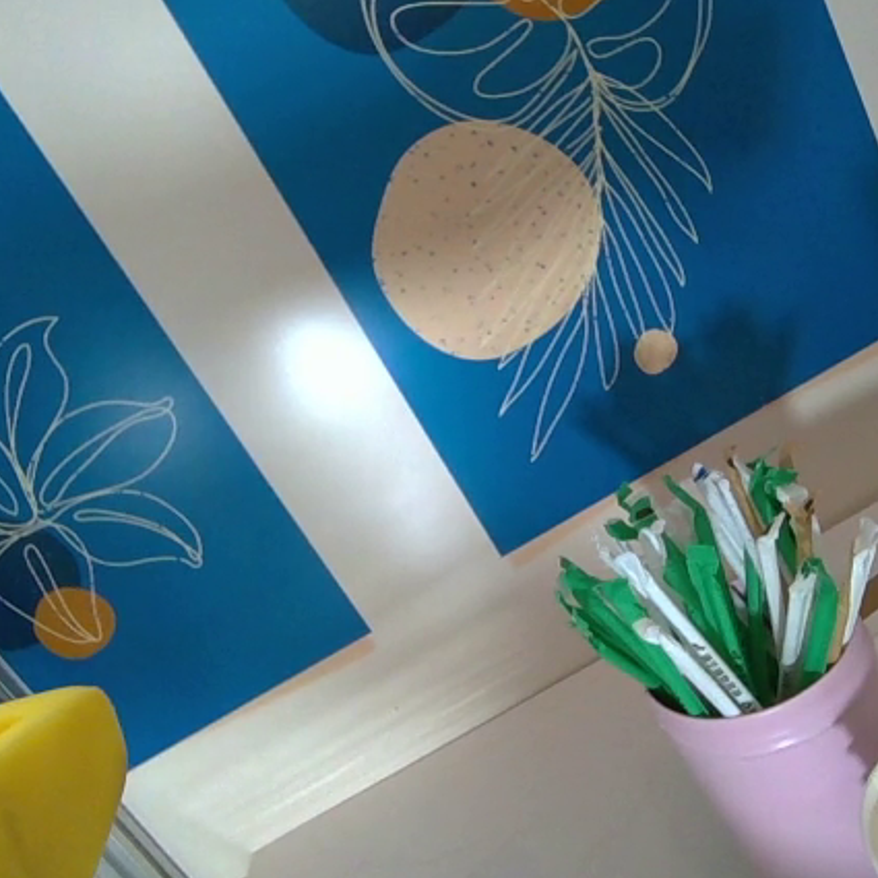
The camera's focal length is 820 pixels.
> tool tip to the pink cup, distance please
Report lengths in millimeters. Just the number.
310
